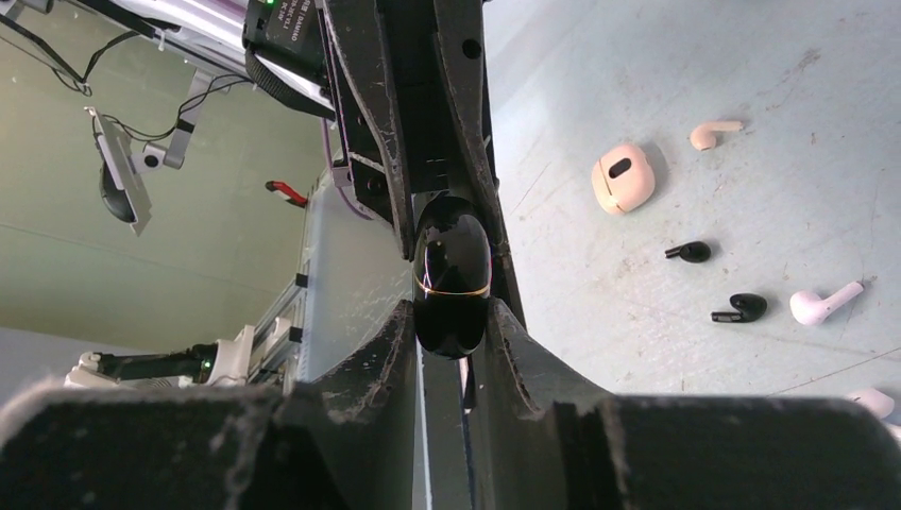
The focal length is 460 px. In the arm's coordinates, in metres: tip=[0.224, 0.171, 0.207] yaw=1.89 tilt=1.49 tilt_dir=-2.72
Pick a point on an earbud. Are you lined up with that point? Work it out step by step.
Earbud: pixel (812, 308)
Going straight down, the gripper lands at: (733, 404)
Error right in the picture ≈ 0.057 m
Error up in the picture ≈ 0.035 m
Picture right, in the arm's axes = (cos(yaw), sin(yaw)) = (cos(1.89), sin(1.89)) = (-0.314, 0.949)
Picture up, in the arm's axes = (-sin(yaw), cos(yaw)) = (-0.949, -0.314)
Move = error right · picture right + error up · picture up = 0.057 · (-0.314, 0.949) + 0.035 · (-0.949, -0.314) = (-0.051, 0.043) m
Target = tip + move = (0.224, 0.171) + (-0.051, 0.043) = (0.173, 0.214) m
Length of the move = √((-0.051)² + 0.043²) = 0.067 m
Lined up (within 0.02 m)? 0.067 ≥ 0.02, so no
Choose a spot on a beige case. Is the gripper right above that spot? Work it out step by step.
Beige case: pixel (621, 174)
Going straight down, the gripper lands at: (733, 404)
Error right in the picture ≈ -0.017 m
Error up in the picture ≈ 0.168 m
Picture right, in the arm's axes = (cos(yaw), sin(yaw)) = (cos(1.89), sin(1.89)) = (-0.314, 0.949)
Picture up, in the arm's axes = (-sin(yaw), cos(yaw)) = (-0.949, -0.314)
Move = error right · picture right + error up · picture up = -0.017 · (-0.314, 0.949) + 0.168 · (-0.949, -0.314) = (-0.154, -0.069) m
Target = tip + move = (0.224, 0.171) + (-0.154, -0.069) = (0.070, 0.102) m
Length of the move = √((-0.154)² + (-0.069)²) = 0.169 m
Lined up (within 0.02 m)? 0.169 ≥ 0.02, so no
